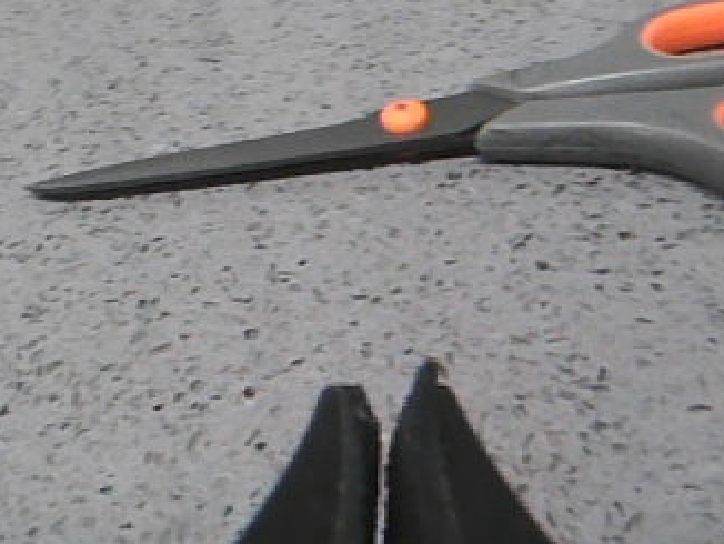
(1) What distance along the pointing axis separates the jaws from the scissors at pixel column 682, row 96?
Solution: Still 11.2 cm.
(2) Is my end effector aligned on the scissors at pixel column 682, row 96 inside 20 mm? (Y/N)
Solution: N
